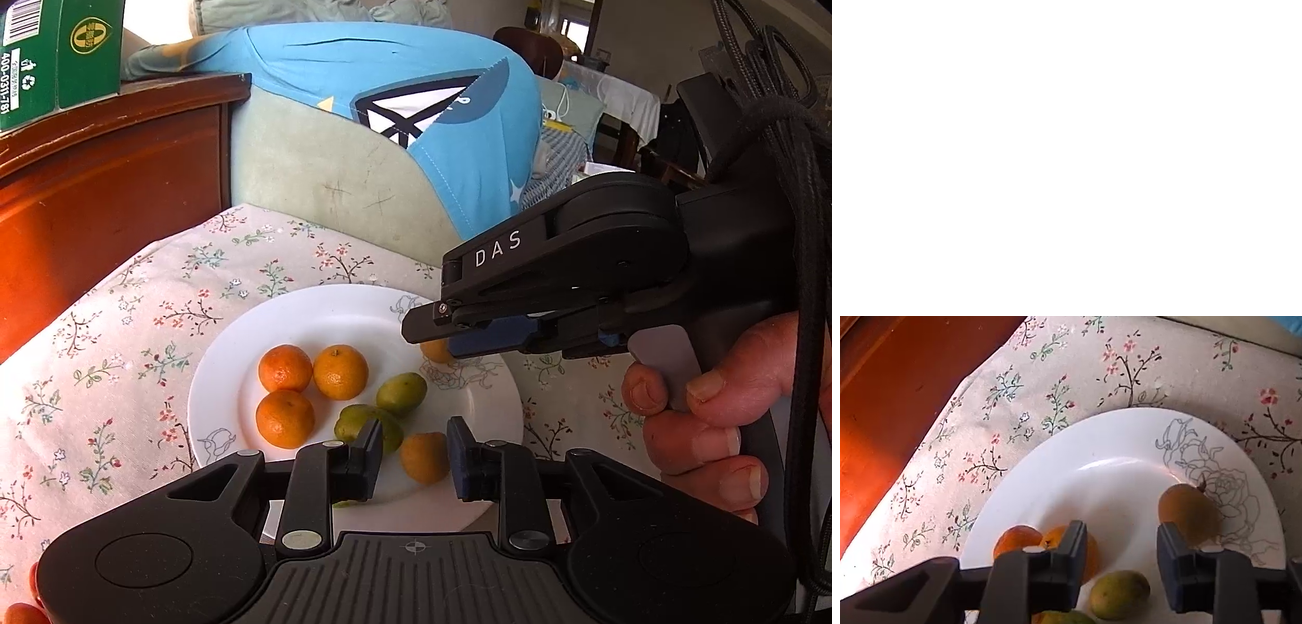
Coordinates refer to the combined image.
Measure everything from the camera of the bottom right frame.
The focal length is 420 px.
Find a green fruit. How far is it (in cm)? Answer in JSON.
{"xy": [1119, 594], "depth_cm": 18.5}
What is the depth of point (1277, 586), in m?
0.084
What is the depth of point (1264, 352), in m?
0.230
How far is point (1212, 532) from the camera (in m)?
0.186
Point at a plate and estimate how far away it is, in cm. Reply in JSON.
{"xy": [1123, 448], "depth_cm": 24.6}
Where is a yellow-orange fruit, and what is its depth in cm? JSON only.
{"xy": [1187, 513], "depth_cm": 18.6}
